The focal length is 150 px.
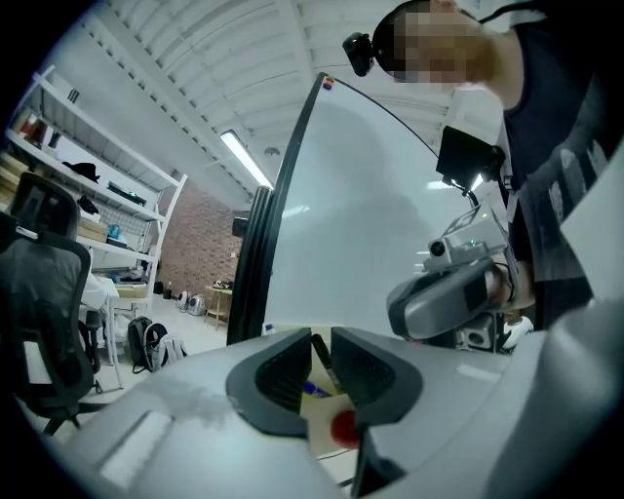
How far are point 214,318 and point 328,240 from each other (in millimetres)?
3664

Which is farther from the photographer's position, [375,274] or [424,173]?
[424,173]

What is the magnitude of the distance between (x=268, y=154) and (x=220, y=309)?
2.998 m

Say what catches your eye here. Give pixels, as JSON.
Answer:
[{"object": "tray", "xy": [327, 417]}, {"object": "black marker", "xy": [321, 356]}]

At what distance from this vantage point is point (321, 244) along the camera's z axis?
8.49 inches

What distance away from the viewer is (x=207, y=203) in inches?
128.60

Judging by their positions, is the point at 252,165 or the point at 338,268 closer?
the point at 338,268

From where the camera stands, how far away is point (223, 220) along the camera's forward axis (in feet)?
10.283

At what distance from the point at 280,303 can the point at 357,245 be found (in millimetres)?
152

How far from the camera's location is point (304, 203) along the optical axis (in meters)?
0.215

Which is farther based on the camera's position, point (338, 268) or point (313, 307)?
point (338, 268)

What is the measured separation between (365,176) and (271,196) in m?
0.205

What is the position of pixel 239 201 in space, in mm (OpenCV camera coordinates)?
(-1606, -1113, 2804)

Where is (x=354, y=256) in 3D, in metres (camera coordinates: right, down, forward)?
(0.063, 0.005, 0.235)

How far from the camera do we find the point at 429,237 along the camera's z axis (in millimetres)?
349

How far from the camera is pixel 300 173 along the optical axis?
220 millimetres

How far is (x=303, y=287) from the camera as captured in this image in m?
0.196

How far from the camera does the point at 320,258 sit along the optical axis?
21.2 cm
